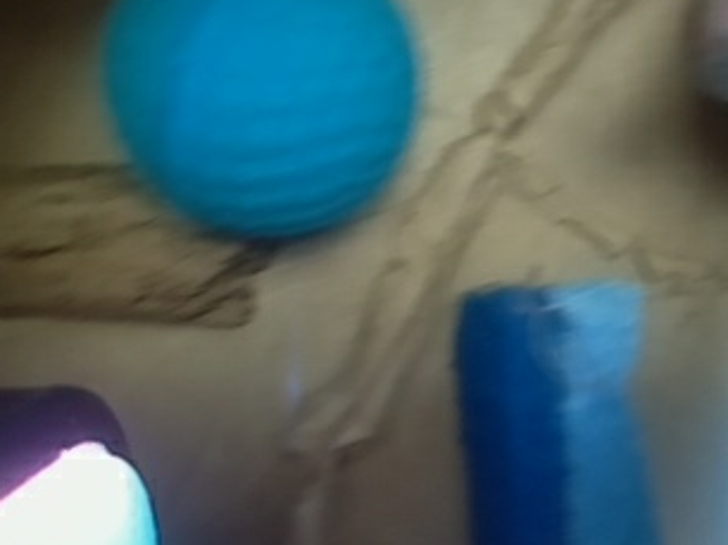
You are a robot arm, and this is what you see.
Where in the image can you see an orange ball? not found
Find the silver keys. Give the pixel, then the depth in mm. not in this picture
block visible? yes
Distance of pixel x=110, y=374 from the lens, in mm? 134 mm
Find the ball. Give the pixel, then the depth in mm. x=262, y=77, 107 mm
